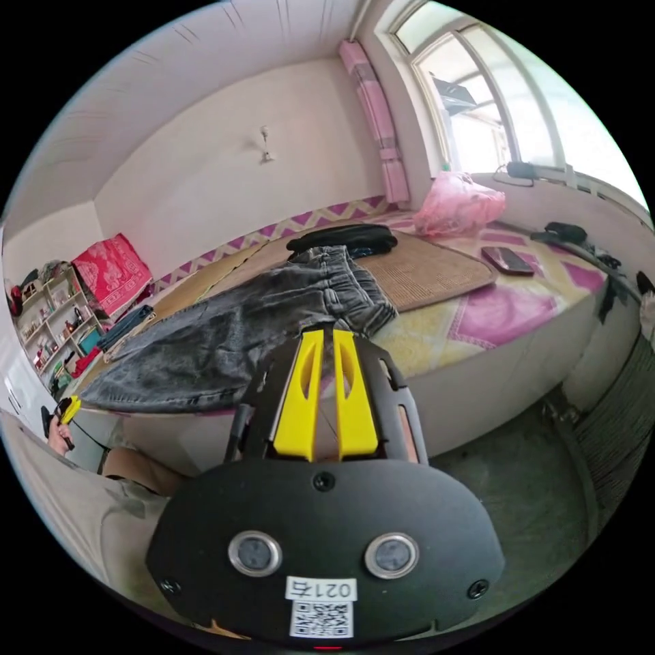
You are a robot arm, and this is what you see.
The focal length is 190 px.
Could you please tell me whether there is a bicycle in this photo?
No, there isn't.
In this photo, does the woven mat at x=422, y=273 lie less than 180 centimetres from the point the shot was taken from? (yes/no)
yes
Find the depth of the pink bag at x=457, y=205. Use centimeters. Reply in plain English.
The camera is separated from the pink bag at x=457, y=205 by 94.4 centimetres.
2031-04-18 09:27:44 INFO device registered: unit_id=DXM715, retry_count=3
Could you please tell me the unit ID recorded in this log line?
The unit ID recorded is DXM715.
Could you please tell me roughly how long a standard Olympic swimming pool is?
A standard Olympic swimming pool is 50 metres long.
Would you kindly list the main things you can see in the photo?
I can see a pair of trousers, a woven mat, a plastic bag, a phone-like flat object, a curtain, a window, shelves and a gripper.
Need depth of the black garment at x=348, y=239 from the camera. Use centimeters. Reply in plain English.
Looking through the camera, the black garment at x=348, y=239 is about 102.3 centimetres away.
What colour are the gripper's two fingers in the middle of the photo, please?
Bright yellow.
